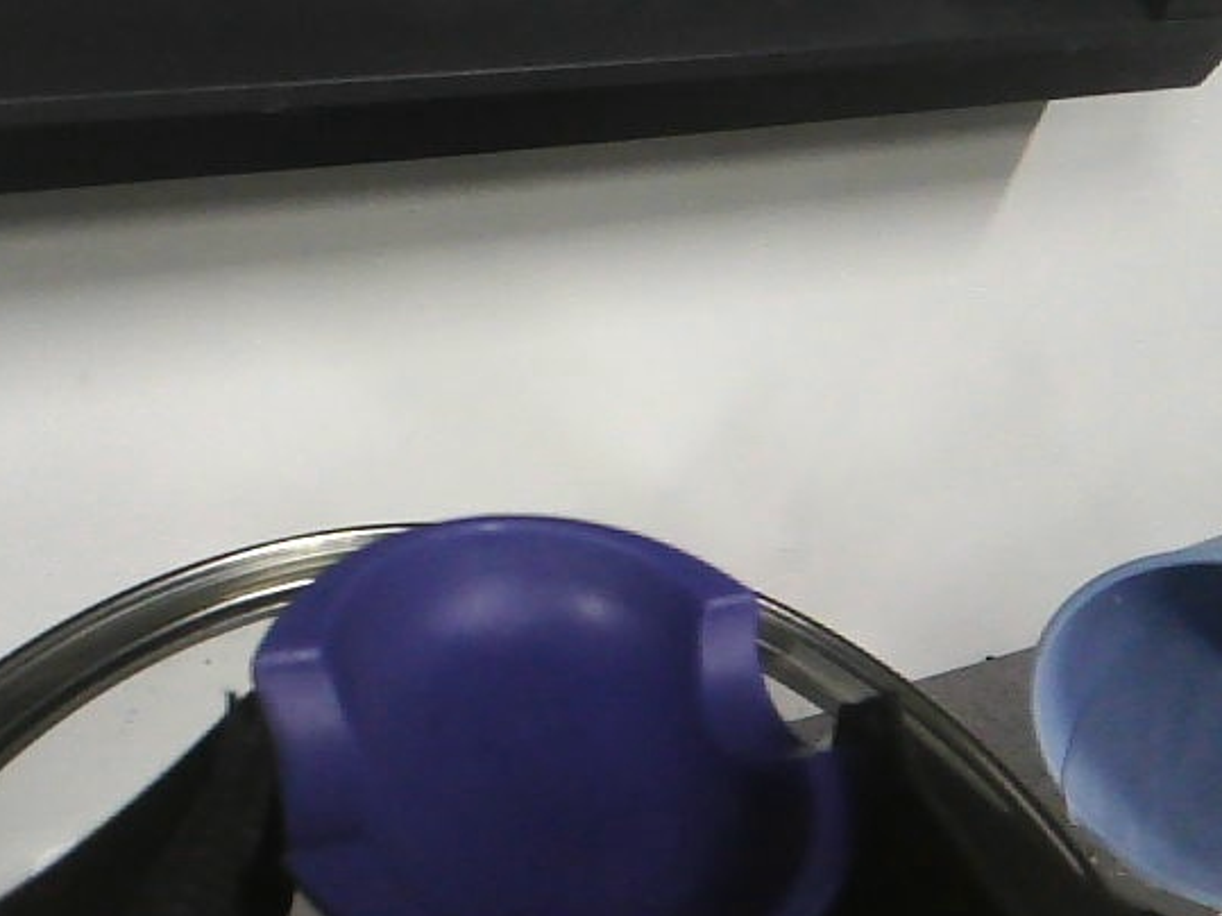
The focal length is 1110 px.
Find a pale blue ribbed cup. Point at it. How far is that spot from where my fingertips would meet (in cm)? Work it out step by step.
Where the fingertips would meet: pixel (566, 776), depth: about 11.6 cm
Pale blue ribbed cup: pixel (1166, 663), depth: about 26.1 cm
Forward = object depth - fingertip depth = 26.1 - 11.6 = 14.5 cm
Right of the fingertips: about 13.8 cm
Down from the fingertips: about 1.4 cm
Total distance = sqrt(forward^2 + right^2 + down^2) = sqrt(14.5^2 + 13.8^2 + 1.4^2) = 20.1 cm
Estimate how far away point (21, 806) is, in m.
0.407
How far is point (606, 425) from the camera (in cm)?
43.1
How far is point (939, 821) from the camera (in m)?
0.089
